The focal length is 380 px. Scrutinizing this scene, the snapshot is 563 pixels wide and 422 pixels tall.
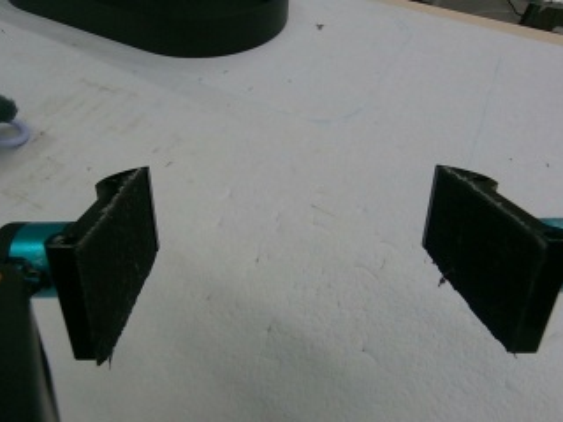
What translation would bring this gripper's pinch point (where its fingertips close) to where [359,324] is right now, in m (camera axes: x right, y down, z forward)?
(0.029, 0.039, 0.044)

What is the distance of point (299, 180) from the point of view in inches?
8.20

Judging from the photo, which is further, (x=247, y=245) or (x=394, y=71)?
(x=394, y=71)

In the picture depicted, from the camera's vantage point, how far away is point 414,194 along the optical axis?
206 mm

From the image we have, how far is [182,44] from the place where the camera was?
0.921 feet

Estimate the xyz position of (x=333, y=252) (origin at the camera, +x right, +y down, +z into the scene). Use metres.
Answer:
(0.024, 0.019, 0.179)

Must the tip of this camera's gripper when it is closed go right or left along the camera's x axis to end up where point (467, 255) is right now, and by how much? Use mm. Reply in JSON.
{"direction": "right", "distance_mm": 43}

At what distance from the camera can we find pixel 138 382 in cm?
13.7

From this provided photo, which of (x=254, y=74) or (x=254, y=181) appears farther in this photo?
(x=254, y=74)

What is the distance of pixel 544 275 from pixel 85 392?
144 mm

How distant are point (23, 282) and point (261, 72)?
24.3 centimetres

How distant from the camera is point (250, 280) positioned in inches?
6.57

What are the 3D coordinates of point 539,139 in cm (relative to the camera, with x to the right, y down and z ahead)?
(15.7, -4.4, 24.1)

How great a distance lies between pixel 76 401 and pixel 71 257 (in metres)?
0.093

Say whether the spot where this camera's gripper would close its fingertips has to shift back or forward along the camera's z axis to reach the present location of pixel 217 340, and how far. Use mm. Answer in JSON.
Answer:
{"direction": "forward", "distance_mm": 36}

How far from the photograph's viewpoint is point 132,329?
0.149 meters

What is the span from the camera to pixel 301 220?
0.624ft

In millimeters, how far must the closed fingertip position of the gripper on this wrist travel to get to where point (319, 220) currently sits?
80

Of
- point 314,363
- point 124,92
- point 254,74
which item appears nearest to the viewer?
point 314,363

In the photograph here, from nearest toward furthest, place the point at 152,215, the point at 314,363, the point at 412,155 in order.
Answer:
1. the point at 152,215
2. the point at 314,363
3. the point at 412,155

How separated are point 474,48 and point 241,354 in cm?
30.4

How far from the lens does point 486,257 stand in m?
0.089

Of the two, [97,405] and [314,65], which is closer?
[97,405]

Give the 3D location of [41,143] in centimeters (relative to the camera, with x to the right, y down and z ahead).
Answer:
(-14.3, -4.0, 21.8)

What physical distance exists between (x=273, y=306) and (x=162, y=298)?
0.154 ft

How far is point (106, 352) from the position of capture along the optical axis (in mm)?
77
